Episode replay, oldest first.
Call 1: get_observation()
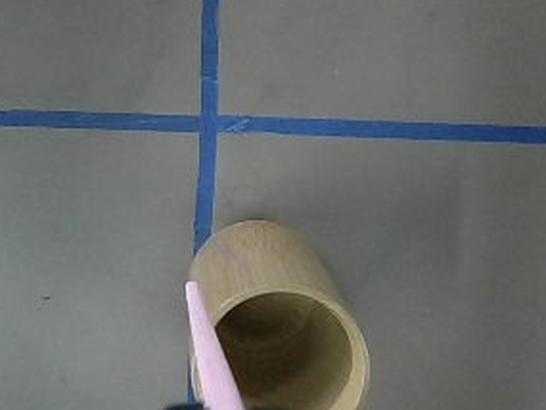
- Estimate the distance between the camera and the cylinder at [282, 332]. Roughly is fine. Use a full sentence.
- The distance between the lens and the cylinder at [282, 332] is 0.51 m.
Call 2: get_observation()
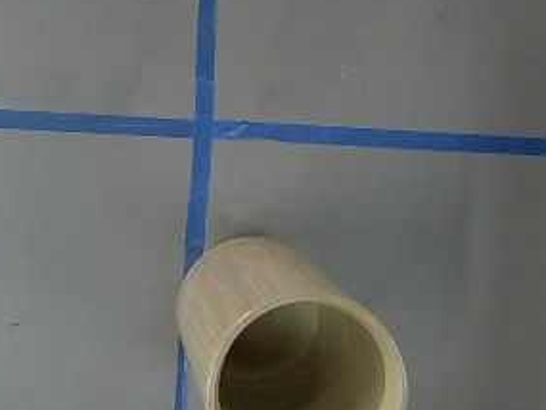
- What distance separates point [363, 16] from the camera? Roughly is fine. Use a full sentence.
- The depth of point [363, 16] is 0.48 m.
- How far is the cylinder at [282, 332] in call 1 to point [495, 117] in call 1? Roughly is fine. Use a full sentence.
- The cylinder at [282, 332] in call 1 and point [495, 117] in call 1 are 0.17 m apart.
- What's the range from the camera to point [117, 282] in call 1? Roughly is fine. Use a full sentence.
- Point [117, 282] in call 1 has a depth from the camera of 0.53 m.
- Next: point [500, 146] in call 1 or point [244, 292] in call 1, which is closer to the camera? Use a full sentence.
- Of point [500, 146] in call 1 and point [244, 292] in call 1, the one in front from the camera's view is point [244, 292] in call 1.
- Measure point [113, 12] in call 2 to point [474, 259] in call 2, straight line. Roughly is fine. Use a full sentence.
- The 3D distance between point [113, 12] in call 2 and point [474, 259] in call 2 comes to 0.24 m.
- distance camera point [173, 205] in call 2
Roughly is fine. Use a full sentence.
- Seen from the camera, point [173, 205] in call 2 lies at a depth of 0.47 m.
